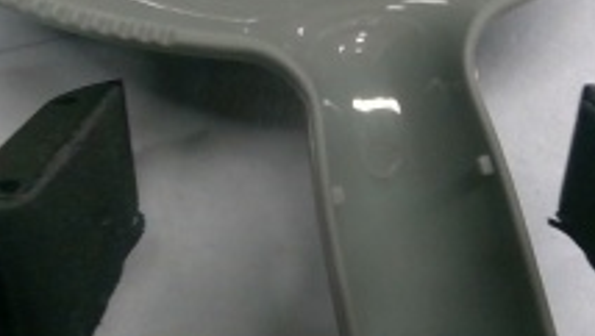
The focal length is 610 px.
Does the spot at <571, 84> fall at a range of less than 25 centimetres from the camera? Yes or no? Yes.
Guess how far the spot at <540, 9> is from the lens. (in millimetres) Approximately 129 millimetres.
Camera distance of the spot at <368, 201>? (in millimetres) Approximately 94 millimetres.
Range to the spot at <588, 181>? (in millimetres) Approximately 93 millimetres.
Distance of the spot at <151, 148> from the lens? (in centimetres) Approximately 11.6 centimetres.
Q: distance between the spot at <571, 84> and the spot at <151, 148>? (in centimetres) Approximately 8.8 centimetres.
